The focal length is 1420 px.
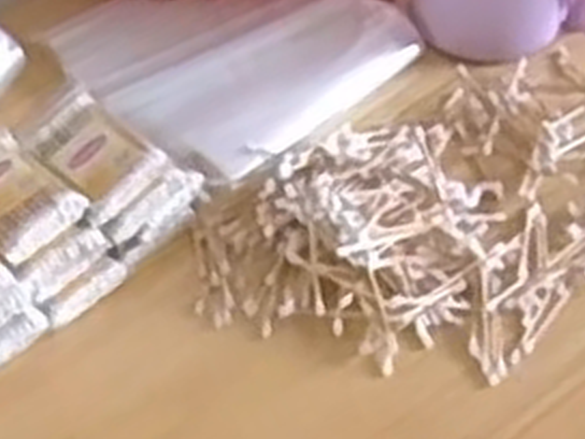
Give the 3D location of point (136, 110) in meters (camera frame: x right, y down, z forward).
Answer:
(-0.103, -0.072, 0.931)

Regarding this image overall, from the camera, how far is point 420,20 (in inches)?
38.84

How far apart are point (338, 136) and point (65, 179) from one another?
0.184 meters

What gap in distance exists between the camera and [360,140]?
89.1 cm

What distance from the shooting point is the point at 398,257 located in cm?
81.5

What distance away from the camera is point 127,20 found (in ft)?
3.294

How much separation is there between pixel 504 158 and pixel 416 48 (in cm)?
11.6

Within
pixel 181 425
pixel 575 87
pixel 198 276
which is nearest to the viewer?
pixel 181 425

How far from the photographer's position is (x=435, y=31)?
982mm

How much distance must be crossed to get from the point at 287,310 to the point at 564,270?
0.165 meters

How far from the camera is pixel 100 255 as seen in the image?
0.811 m

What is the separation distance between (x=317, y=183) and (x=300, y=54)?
0.503 feet

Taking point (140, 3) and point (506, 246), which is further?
point (140, 3)

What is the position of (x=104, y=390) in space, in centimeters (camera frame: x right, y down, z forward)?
(-10.3, 9.4, 77.5)

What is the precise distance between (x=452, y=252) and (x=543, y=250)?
0.059m

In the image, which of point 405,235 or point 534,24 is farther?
point 534,24

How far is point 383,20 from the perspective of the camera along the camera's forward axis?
99.0 cm

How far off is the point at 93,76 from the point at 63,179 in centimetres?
20.5

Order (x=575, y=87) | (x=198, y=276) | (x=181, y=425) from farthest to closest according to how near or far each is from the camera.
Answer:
(x=575, y=87) > (x=198, y=276) > (x=181, y=425)

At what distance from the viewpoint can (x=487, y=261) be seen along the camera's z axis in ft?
2.725

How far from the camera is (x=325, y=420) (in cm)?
76.4

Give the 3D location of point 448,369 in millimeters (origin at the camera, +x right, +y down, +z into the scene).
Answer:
(86, 83, 789)
